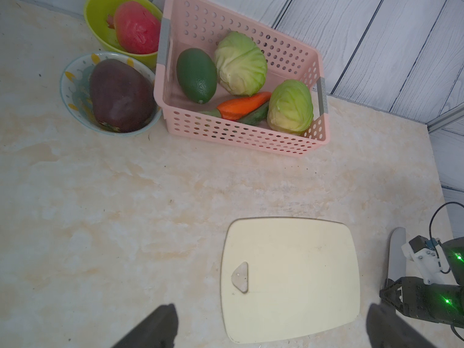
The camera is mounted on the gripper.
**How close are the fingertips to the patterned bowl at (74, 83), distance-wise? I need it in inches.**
14.2

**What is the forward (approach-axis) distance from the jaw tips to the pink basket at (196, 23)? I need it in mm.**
395

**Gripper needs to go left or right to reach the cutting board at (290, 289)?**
right

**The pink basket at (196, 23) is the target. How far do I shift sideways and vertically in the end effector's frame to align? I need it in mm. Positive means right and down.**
-119, -170

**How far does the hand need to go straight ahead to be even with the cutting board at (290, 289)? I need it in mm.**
192

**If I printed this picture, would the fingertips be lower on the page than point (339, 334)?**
no

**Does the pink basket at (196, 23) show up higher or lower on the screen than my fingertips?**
higher

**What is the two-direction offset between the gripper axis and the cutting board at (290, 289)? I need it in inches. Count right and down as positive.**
2.0, 9.2

